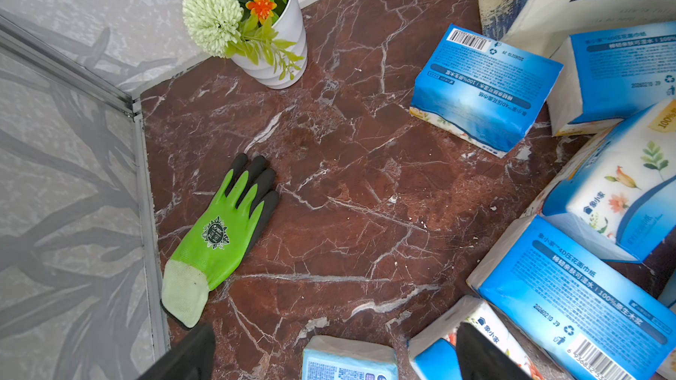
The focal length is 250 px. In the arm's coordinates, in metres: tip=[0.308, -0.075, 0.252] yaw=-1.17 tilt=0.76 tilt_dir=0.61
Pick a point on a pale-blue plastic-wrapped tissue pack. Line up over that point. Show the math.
Pale-blue plastic-wrapped tissue pack: pixel (350, 374)
Spot straight below the gripper: (373, 289)
Offset right in the picture ≈ -0.024 m
Offset up in the picture ≈ -0.074 m
Picture right, in the arm's axes = (cos(yaw), sin(yaw)) = (cos(-1.17), sin(-1.17)) = (0.390, -0.921)
Picture up, in the arm's axes = (-sin(yaw), cos(yaw)) = (0.921, 0.390)
Move = offset right · picture right + offset up · picture up = -0.024 · (0.390, -0.921) + (-0.074) · (0.921, 0.390) = (-0.078, -0.007) m
Target = tip + move = (0.308, -0.075) + (-0.078, -0.007) = (0.230, -0.082) m
Length of the move = √((-0.078)² + (-0.007)²) = 0.078 m
Lined up to begin with (within 0.02 m)? 0.078 ≥ 0.02, so no
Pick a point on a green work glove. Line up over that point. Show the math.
Green work glove: pixel (210, 253)
Spot straight below the gripper: (373, 289)
Offset right in the picture ≈ -0.233 m
Offset up in the picture ≈ 0.045 m
Picture right, in the arm's axes = (cos(yaw), sin(yaw)) = (cos(-1.17), sin(-1.17)) = (0.390, -0.921)
Picture up, in the arm's axes = (-sin(yaw), cos(yaw)) = (0.921, 0.390)
Move = offset right · picture right + offset up · picture up = -0.233 · (0.390, -0.921) + 0.045 · (0.921, 0.390) = (-0.049, 0.232) m
Target = tip + move = (0.308, -0.075) + (-0.049, 0.232) = (0.259, 0.157) m
Length of the move = √((-0.049)² + 0.232²) = 0.237 m
Lined up to begin with (within 0.02 m)? 0.237 ≥ 0.02, so no
